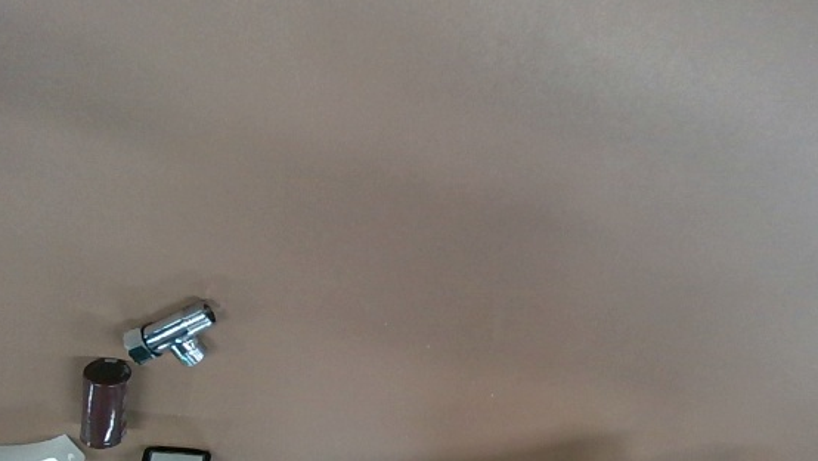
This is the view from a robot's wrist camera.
true distance the small chrome fitting at pixel column 174, row 334 to the dark brown cylinder at pixel column 107, row 401 (cm) = 7.0
the dark brown cylinder depth estimate (cm) = 39.3
the small chrome fitting z distance from camera (cm) = 38.5
the dark brown cylinder size along longest axis (cm) = 6.8
